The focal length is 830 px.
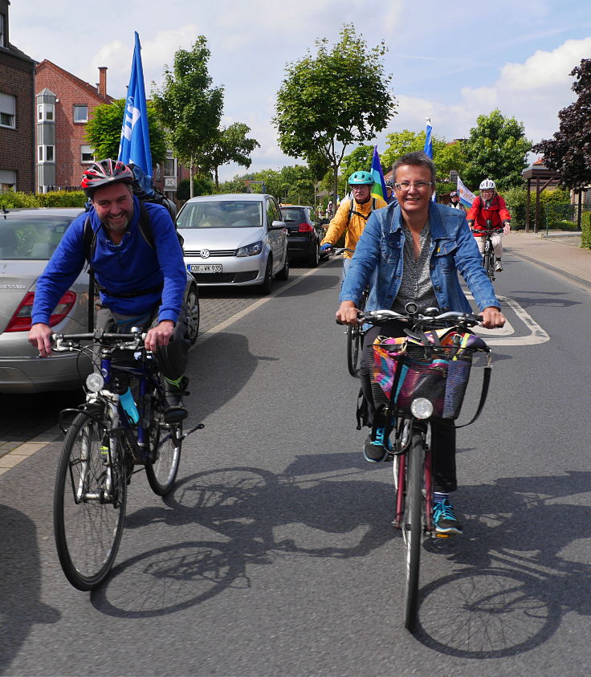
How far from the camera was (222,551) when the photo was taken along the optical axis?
371cm

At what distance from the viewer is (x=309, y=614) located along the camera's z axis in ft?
10.2

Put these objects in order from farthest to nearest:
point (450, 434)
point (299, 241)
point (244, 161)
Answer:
point (244, 161), point (299, 241), point (450, 434)

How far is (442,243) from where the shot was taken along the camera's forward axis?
12.3 feet

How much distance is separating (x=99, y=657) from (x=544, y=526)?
7.36ft

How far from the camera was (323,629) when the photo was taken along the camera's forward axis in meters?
3.01

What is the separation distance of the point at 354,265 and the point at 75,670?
2022mm

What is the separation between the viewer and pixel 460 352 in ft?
10.5

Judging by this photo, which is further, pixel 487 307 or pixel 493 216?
pixel 493 216

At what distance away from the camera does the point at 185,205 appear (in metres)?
16.0

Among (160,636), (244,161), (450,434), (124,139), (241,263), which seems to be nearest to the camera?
(160,636)

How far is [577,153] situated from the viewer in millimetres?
29531

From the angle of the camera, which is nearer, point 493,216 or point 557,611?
point 557,611

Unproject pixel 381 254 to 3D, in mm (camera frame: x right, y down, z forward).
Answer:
(390, -381, 3785)

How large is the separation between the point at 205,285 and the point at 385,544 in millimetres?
11106

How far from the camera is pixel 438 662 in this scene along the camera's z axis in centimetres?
279

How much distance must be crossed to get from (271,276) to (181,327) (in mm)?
11081

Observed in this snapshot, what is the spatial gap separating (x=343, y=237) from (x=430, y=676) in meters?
7.23

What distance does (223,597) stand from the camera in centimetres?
327

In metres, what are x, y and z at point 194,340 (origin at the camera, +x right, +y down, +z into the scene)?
(-1.15, 0.03, 9.50)

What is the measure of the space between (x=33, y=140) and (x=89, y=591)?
3381 centimetres

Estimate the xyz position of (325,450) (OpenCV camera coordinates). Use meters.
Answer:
(0.19, 0.71, 5.30)

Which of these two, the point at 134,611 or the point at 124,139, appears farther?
the point at 124,139
